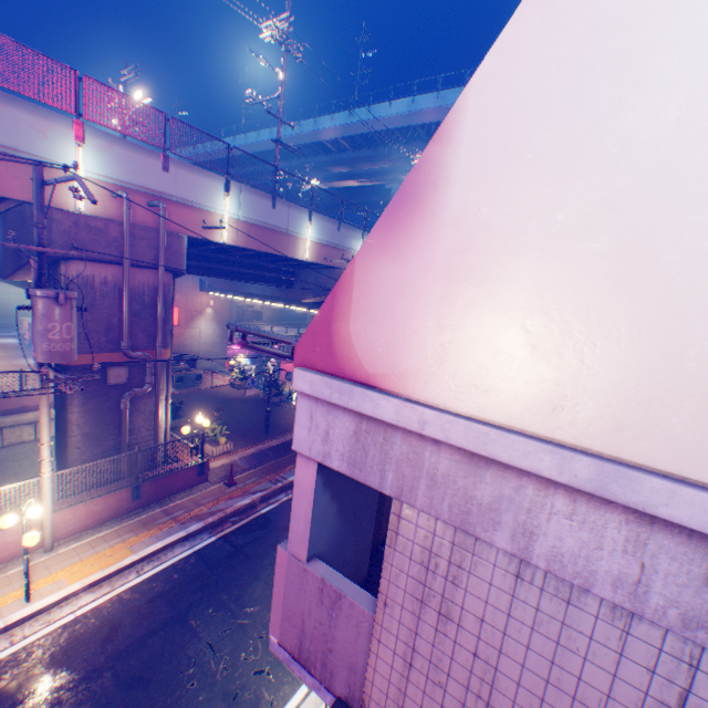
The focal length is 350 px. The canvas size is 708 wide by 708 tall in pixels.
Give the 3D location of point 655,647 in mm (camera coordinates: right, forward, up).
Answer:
(1564, 1837, -1524)

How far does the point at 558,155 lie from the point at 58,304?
9690mm

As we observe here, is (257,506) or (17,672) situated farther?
(257,506)

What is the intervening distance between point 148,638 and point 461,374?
10.00 metres

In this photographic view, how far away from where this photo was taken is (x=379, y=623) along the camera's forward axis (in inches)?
112

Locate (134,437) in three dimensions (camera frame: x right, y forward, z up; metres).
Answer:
(-7.89, 12.73, -3.00)

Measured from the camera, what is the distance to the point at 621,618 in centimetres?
191

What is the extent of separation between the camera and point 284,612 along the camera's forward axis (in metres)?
3.56

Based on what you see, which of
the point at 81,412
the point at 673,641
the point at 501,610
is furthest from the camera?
the point at 81,412

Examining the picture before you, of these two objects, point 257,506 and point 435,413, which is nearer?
point 435,413

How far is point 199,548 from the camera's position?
10789 mm

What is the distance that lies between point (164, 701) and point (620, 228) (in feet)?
33.6

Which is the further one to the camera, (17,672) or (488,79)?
(17,672)

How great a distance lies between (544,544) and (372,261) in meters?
2.14

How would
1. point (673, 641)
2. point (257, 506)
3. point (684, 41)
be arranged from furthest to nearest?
1. point (257, 506)
2. point (673, 641)
3. point (684, 41)

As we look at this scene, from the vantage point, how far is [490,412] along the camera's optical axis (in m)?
2.23

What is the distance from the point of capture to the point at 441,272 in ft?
7.69

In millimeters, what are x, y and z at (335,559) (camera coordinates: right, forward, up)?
(-197, 3826, -2218)

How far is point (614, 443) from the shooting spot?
188cm

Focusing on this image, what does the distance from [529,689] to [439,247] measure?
2.86m

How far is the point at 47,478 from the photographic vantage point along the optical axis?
367 inches

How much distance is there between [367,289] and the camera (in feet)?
8.80

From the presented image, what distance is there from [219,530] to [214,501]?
1359mm
